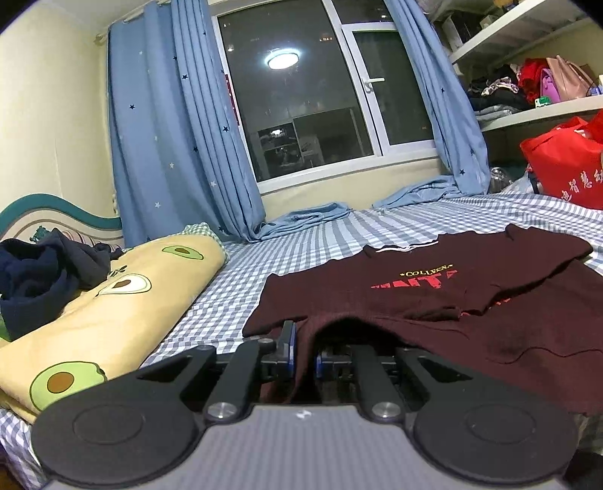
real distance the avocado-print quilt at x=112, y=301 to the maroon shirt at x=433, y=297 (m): 0.58
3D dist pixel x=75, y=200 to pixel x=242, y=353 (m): 1.62
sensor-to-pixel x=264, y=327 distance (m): 0.44
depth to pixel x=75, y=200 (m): 1.10
